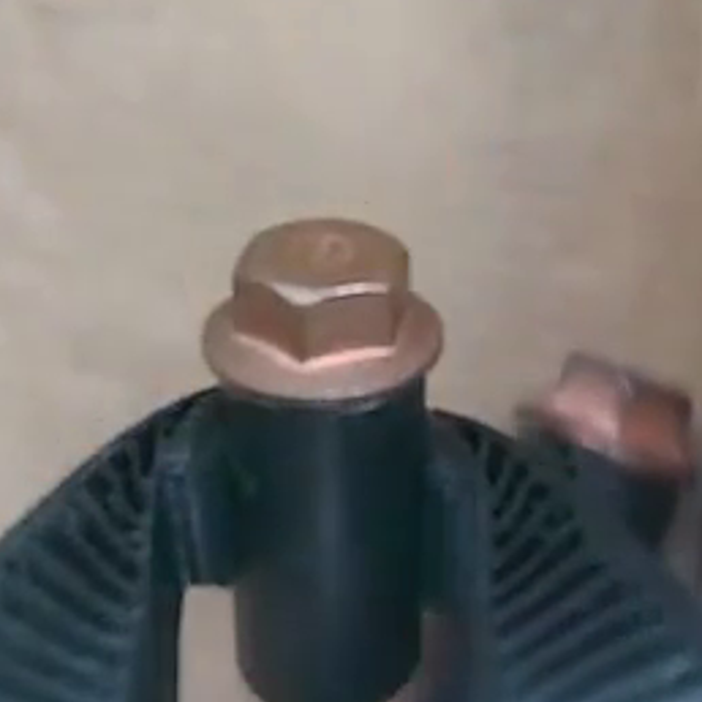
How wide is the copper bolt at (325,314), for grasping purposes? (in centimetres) 2.0
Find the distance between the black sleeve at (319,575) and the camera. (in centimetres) 11.3
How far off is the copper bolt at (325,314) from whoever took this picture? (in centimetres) 10.5
